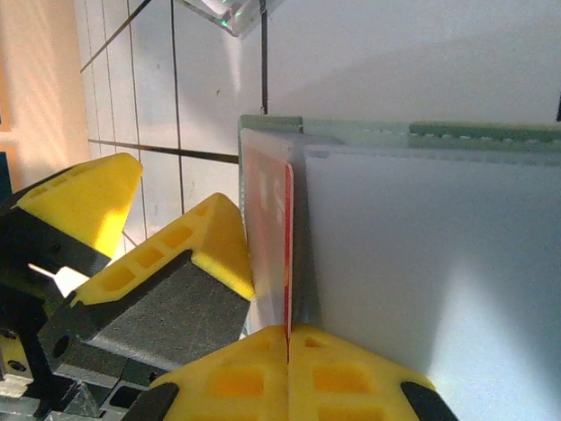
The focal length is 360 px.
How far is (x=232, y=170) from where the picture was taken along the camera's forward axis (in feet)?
0.56

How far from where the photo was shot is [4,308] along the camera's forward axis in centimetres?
13.9

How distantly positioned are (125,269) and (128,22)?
255 mm

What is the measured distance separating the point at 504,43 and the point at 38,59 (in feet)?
2.27

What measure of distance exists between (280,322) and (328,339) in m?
0.02

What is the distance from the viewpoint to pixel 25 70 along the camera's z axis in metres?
0.56

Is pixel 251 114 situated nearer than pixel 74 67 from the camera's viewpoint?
Yes

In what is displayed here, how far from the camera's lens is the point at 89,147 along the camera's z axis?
0.55 meters

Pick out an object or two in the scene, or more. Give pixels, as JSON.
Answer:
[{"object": "red credit card", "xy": [287, 254]}]

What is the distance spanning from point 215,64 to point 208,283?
0.11 m

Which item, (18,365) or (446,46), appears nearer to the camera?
(446,46)

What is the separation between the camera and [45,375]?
11.9 centimetres

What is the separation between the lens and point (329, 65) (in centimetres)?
11.0

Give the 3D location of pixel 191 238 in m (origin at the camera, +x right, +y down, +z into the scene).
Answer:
(-0.030, 0.009, 0.119)

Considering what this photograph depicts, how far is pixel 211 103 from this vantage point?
0.591 ft

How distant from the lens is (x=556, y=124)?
0.211 ft

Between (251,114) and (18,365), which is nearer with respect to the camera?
(18,365)

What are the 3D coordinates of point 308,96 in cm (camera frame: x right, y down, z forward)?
(0.9, -3.8, 11.9)
